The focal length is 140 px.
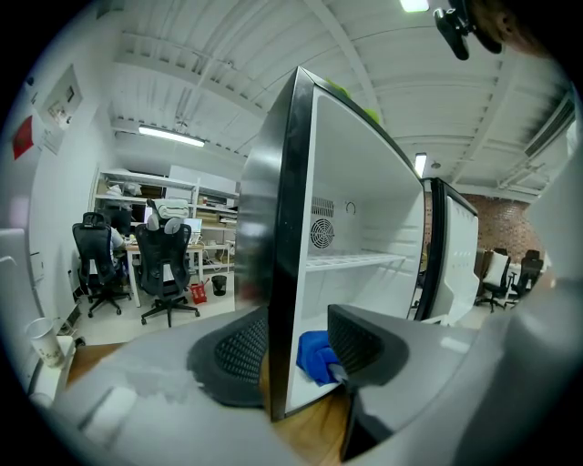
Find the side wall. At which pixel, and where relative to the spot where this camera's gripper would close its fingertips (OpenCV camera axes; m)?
[282,227], offset (-0.018, -0.061, -0.007)

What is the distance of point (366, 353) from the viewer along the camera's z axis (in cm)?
5.3

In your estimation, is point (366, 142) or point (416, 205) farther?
point (416, 205)

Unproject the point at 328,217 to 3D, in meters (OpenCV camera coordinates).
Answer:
(0.090, -0.056, 0.387)

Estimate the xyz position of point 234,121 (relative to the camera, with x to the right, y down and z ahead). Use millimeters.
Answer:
(-1127, -2091, 1940)

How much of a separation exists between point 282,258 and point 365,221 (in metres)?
0.43

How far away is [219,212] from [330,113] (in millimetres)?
3419

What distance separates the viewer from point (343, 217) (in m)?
0.42

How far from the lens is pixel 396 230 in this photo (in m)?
0.35

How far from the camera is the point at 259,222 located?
0.12 meters

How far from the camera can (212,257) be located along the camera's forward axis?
3260 millimetres

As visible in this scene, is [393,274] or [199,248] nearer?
[393,274]

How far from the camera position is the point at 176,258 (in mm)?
1097

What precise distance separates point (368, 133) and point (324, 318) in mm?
468

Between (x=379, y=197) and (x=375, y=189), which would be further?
(x=379, y=197)

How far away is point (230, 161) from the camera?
3.12 metres

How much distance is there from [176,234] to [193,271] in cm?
173.3

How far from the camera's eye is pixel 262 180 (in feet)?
0.40
